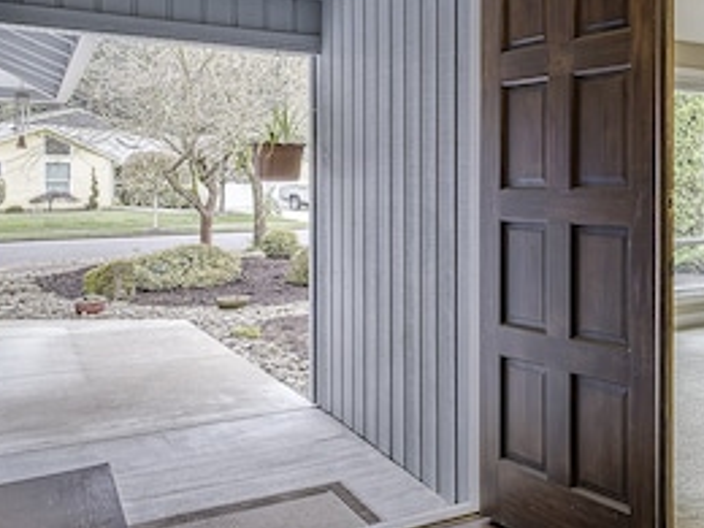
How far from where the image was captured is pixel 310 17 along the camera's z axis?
4.95 meters

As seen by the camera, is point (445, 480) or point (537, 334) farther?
point (445, 480)

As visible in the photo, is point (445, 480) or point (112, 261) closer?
point (445, 480)

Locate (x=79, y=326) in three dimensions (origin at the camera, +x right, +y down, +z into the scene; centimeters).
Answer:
(-262, 58, 868)

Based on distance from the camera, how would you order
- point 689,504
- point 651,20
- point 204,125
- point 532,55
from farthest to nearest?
point 204,125, point 689,504, point 532,55, point 651,20

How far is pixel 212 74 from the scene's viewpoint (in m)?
9.77

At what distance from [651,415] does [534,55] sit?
1.18 metres

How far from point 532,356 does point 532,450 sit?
0.32 meters

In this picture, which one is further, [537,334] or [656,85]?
[537,334]

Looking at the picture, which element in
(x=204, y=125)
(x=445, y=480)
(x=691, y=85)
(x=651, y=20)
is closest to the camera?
(x=651, y=20)

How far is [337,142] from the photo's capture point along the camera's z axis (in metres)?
4.95

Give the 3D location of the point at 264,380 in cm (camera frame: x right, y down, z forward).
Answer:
(-58, 83, 610)

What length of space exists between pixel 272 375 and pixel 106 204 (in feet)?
20.9

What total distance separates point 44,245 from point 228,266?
2742 millimetres

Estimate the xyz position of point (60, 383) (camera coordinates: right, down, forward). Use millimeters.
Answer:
(-1969, 807, 6164)

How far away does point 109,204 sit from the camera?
1180cm

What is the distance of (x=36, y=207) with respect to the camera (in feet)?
38.4

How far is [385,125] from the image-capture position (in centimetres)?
416

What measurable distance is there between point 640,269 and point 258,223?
954 cm

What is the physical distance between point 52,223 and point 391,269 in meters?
8.64

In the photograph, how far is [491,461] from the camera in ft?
9.26

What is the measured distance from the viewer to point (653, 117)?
2040 millimetres

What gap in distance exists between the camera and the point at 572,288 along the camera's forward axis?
2385 mm
